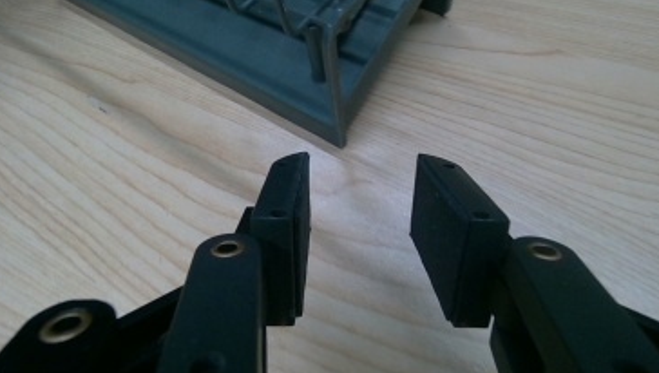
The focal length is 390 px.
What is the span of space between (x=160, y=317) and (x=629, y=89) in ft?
0.623

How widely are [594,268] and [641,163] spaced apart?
0.157 feet

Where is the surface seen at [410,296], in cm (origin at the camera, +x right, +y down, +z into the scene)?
(2.7, 3.7, 13.4)

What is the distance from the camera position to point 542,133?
156 mm

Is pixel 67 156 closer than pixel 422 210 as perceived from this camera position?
No

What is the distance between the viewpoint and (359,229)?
147mm

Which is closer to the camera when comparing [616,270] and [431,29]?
[616,270]

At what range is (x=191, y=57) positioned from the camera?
0.187 m

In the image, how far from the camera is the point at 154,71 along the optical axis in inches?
8.02

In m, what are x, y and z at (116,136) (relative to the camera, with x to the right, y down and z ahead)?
(-0.101, -0.024, 0.185)

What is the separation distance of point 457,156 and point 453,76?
0.042m

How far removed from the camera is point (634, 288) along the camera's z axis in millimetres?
126

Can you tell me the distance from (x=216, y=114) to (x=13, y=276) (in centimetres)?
10.5

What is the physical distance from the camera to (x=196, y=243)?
15.4 centimetres

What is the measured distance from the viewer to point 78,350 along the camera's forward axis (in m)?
0.054

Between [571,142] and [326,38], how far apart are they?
105 millimetres

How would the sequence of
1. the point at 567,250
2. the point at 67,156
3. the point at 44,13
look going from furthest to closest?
the point at 44,13, the point at 67,156, the point at 567,250

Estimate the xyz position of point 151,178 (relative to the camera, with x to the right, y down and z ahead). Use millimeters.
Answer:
(-78, -4, 171)

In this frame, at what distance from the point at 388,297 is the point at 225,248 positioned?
7.6 cm

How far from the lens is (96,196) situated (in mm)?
171

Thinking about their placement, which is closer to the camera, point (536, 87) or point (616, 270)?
point (616, 270)

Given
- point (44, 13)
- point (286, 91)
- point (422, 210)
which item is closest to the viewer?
point (422, 210)

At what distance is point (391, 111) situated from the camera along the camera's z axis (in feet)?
0.560
